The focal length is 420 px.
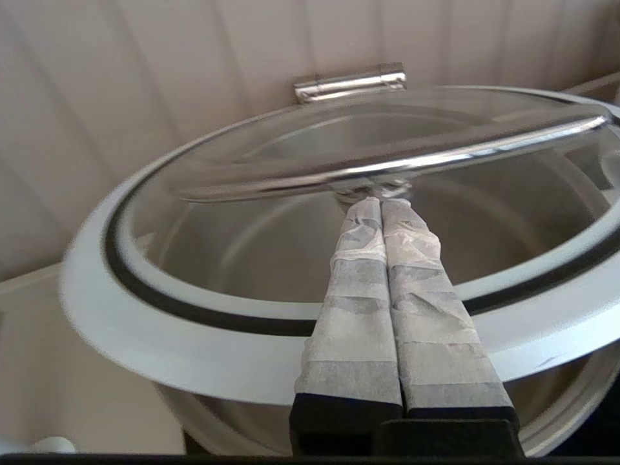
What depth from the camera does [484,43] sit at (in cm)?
48.4

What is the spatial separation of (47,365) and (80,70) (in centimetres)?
27.3

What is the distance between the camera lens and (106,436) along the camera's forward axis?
35.0cm

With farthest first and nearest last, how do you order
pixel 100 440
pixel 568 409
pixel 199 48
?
pixel 199 48 > pixel 100 440 > pixel 568 409

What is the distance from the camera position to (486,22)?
469 millimetres

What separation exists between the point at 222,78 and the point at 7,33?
0.585 feet

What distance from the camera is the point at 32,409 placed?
0.38m

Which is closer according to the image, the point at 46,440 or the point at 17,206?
the point at 46,440

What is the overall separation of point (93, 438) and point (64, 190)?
9.67 inches

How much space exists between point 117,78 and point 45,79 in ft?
0.20

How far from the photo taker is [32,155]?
42.9 cm

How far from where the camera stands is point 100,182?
460mm

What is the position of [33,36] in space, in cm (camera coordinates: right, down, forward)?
(-23.8, -17.0, 38.7)

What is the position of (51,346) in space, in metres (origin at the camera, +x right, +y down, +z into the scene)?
(-0.245, 0.109, 0.420)

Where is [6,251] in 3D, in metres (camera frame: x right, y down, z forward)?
(-0.321, 0.020, 0.475)

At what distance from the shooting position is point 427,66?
0.49 m

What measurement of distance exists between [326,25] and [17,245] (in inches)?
15.73

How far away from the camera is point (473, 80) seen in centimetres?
51.2

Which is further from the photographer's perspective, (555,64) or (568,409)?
(555,64)

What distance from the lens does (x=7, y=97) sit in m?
0.40

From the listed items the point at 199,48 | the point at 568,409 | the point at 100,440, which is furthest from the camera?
the point at 199,48

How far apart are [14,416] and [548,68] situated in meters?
0.69

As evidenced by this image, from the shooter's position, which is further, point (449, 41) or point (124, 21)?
point (449, 41)
